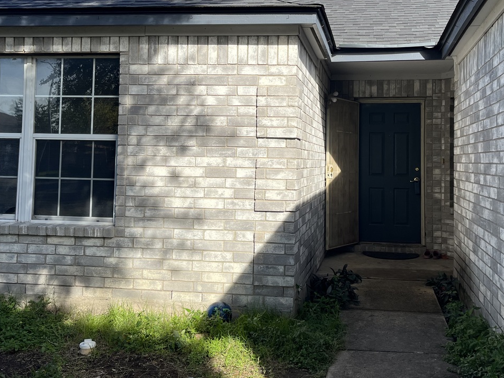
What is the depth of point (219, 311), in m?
4.668
